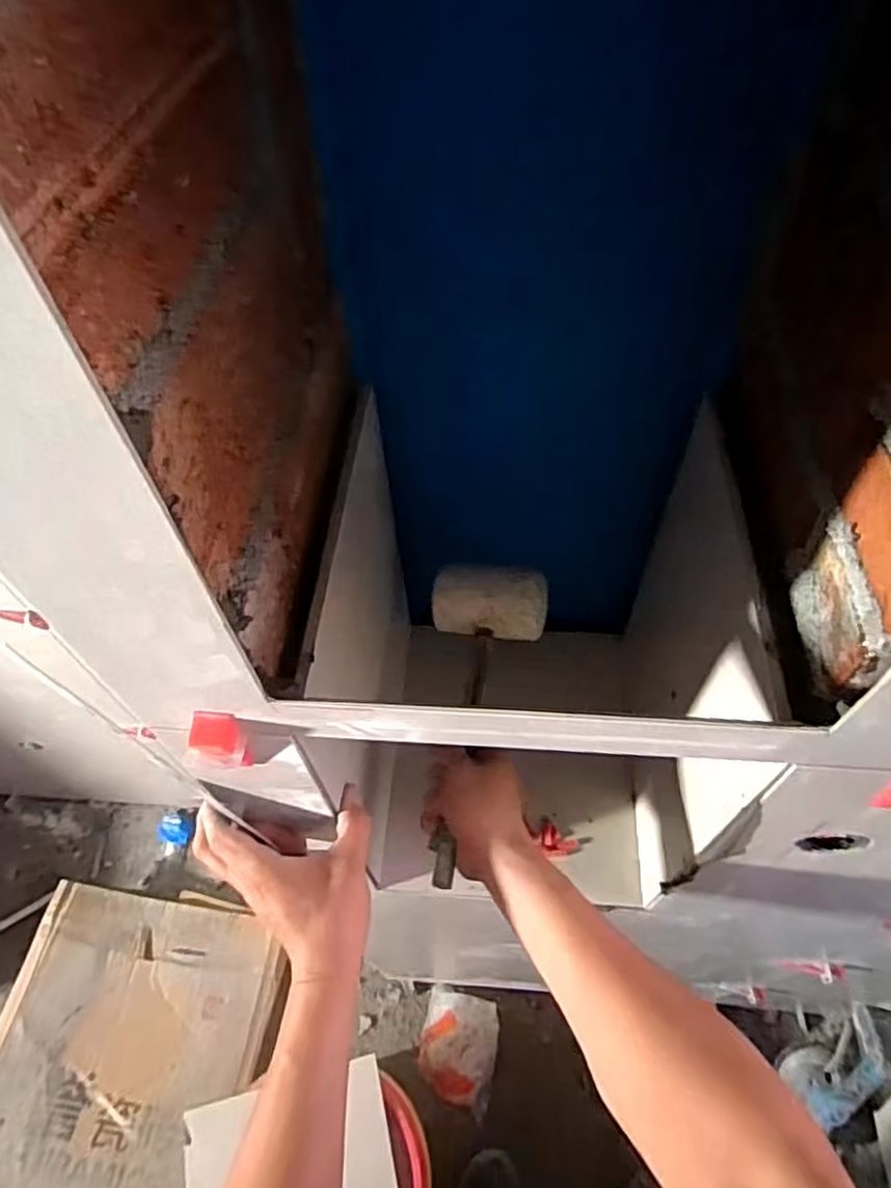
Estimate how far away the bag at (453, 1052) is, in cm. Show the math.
Edge pixels: (468, 993), (447, 1104)
True span ≈ 21.2 cm
Span in pixels = √((468 − 447)² + (1104 − 993)²) = 113 px
Focal length ≈ 680 px
Distance from the camera = focal length × true span ÷ span in pixels = 680 × 21.2 ÷ 113 = 127.6 cm
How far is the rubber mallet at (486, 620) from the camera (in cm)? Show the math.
Edge pixels: (450, 567), (450, 890)
True span ≈ 28.1 cm
Span in pixels = 890 − 567 = 323 px
Distance from the camera = focal length × true span ÷ span in pixels = 680 × 28.1 ÷ 323 = 59.2 cm
